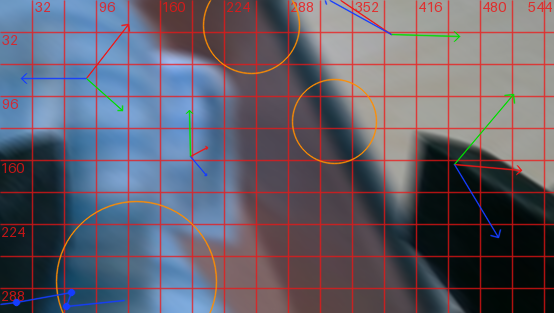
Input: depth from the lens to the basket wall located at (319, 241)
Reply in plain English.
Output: From where the picture was taken, the basket wall located at (319, 241) is about 21.1 centimetres away.
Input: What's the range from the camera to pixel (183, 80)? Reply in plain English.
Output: Relative to the camera, pixel (183, 80) sits at a depth of 20.8 centimetres.
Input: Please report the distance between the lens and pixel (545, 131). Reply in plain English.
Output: In camera coordinates, pixel (545, 131) has a depth of 33.1 centimetres.
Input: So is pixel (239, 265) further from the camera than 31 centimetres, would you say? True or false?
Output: False.
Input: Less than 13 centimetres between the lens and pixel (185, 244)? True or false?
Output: False.
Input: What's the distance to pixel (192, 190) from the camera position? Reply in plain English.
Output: The camera sees pixel (192, 190) at a depth of 22.2 centimetres.
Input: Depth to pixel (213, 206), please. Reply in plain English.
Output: In camera coordinates, pixel (213, 206) has a depth of 22.4 centimetres.
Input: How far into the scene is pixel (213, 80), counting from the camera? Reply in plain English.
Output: The scene depth at pixel (213, 80) is 21.1 centimetres.
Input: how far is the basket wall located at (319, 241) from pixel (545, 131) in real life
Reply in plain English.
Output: The direct distance between pixel (545, 131) and the basket wall located at (319, 241) works out to 19.3 centimetres.
